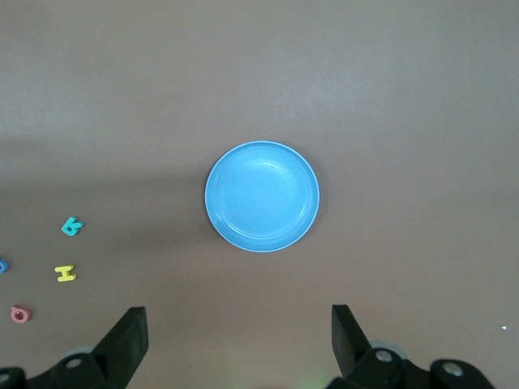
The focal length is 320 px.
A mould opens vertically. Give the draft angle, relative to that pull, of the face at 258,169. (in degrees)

About 90°

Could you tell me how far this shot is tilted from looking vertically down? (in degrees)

About 12°

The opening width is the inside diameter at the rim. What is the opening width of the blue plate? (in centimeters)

About 18.6 cm

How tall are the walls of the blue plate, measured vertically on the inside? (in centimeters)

About 1.9 cm

